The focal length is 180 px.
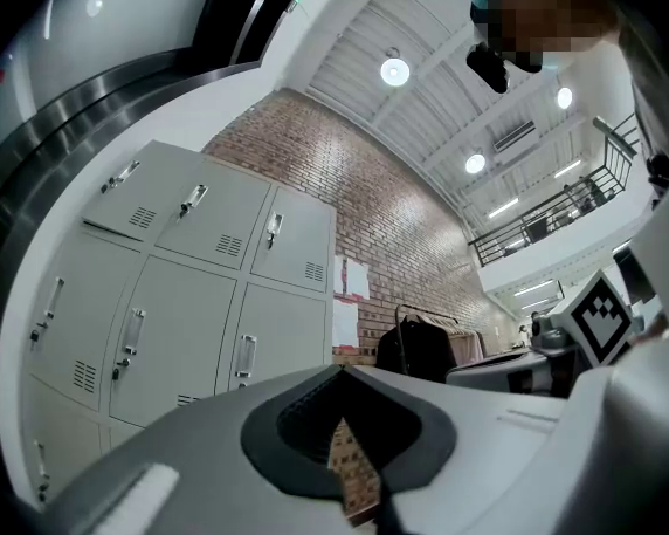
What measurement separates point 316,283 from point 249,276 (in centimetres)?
22.2

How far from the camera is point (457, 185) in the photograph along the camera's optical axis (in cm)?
429.6

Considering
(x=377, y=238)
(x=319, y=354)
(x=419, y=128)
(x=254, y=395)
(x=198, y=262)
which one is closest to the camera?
(x=254, y=395)

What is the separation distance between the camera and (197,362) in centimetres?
32.1

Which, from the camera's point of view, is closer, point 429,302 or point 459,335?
point 459,335

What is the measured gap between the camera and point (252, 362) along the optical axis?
0.392m

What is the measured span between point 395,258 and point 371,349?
970 millimetres

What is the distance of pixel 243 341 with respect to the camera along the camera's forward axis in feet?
1.330

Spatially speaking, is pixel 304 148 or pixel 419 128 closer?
pixel 304 148

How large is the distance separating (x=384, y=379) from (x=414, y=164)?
16.583 feet

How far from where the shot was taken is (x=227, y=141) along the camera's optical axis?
1.204m

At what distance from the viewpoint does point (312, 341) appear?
1.668 feet

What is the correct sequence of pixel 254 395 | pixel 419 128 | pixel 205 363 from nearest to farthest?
1. pixel 254 395
2. pixel 205 363
3. pixel 419 128

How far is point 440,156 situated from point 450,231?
211.3 cm

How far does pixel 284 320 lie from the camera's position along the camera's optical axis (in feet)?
1.613

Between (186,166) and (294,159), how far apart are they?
49.16 inches

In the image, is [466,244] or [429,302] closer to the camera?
[429,302]

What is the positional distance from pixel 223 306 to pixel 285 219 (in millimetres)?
386

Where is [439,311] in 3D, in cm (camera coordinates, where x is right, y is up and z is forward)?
(120.6, -50.3, 181.6)

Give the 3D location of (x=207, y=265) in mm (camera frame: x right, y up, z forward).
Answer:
(-356, 10, 433)

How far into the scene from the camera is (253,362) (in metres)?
0.393

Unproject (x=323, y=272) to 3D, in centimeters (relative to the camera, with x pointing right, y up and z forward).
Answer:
(-4.1, -1.7, 64.5)

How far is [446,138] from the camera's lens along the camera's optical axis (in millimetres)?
3408
